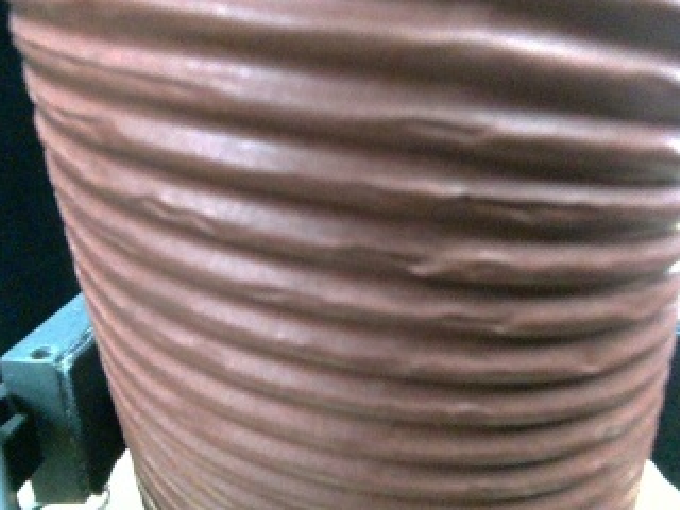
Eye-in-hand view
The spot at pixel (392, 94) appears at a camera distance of 0.04 meters.
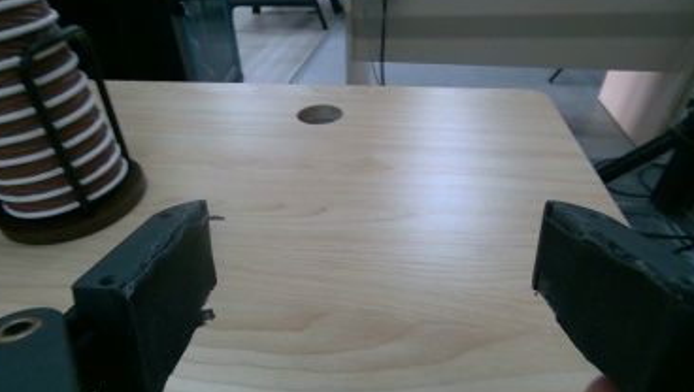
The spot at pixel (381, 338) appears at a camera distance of 0.22 meters.
